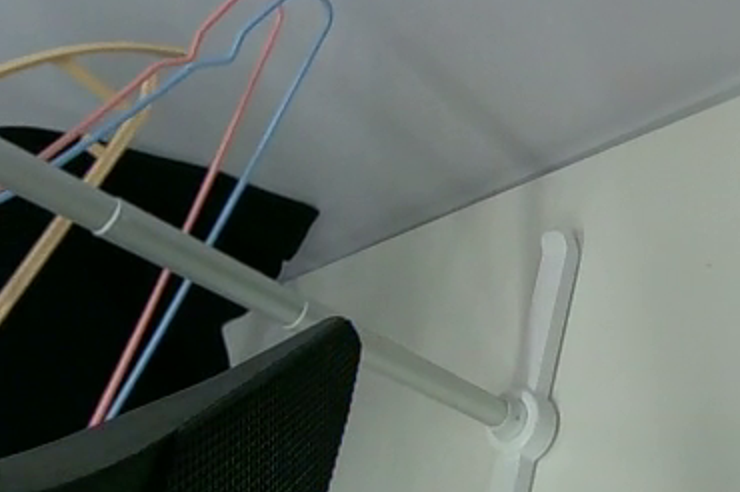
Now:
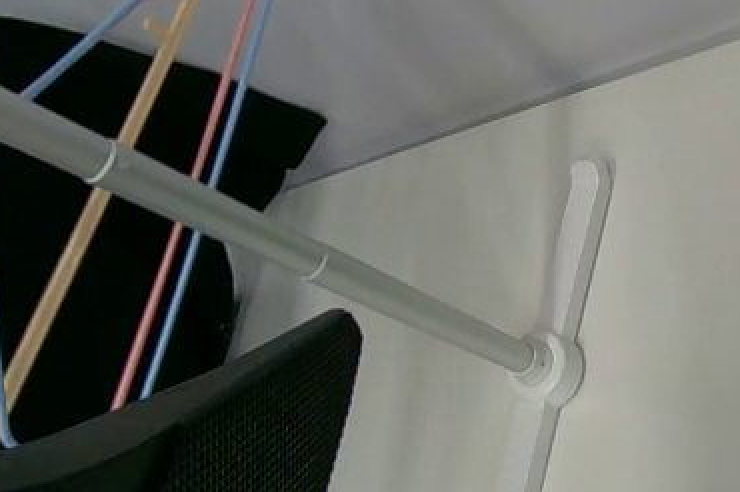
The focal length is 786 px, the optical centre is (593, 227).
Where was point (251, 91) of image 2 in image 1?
[251, 179]
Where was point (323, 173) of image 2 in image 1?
[315, 264]
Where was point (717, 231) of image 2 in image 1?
[675, 286]
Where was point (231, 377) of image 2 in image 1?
on the gripper
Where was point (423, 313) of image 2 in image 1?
[398, 363]
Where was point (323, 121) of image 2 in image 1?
[315, 212]
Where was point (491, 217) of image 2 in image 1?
[470, 291]
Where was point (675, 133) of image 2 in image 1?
[635, 202]
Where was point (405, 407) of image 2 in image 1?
[391, 474]
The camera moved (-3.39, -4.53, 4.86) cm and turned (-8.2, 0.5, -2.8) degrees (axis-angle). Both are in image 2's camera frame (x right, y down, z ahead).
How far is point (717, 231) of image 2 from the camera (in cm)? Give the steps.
In image 1: (675, 286)
Lens distortion: small
Without the rotation = (675, 286) rotated by (8.2, -0.5, 2.8) degrees = (668, 177)
Parallax in y = 177 − 231 = -54 px
Pixels from centre = 177 − 227 = -50 px
Depth = (focal length × move down − pixels from centre × move ahead) ÷ parallax = (786 × (-4.53) − (-50) × 4.86) ÷ (-54) = (-3560.58 − (-243)) ÷ (-54) = -3317.58 ÷ (-54) = 61.4 cm
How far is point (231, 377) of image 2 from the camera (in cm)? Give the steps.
In image 1: it moves with the camera, so can't triangulate
Depth ≈ 10.8 cm
